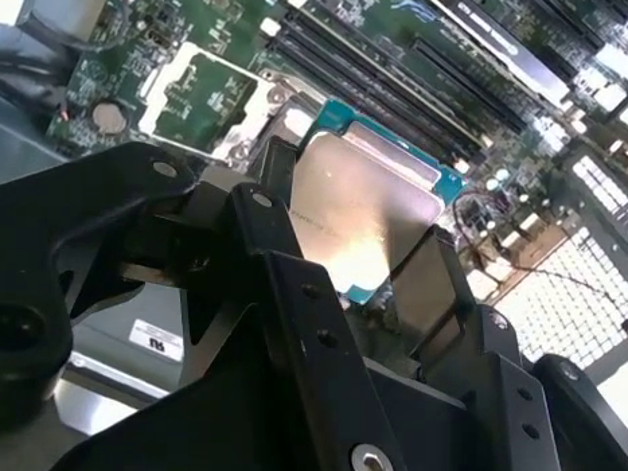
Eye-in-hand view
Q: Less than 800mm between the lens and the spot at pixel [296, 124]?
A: yes
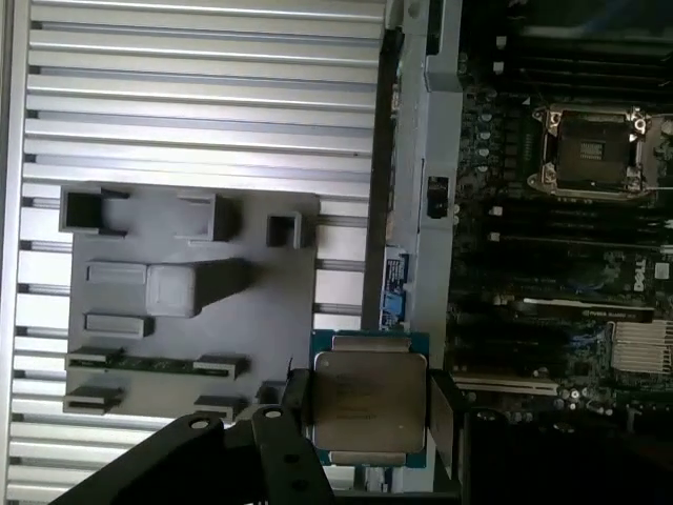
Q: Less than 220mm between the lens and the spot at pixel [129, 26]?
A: no
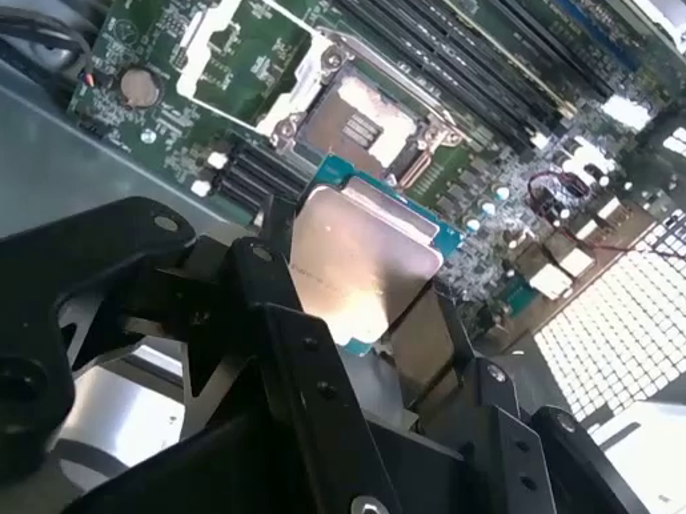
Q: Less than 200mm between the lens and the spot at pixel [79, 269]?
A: yes
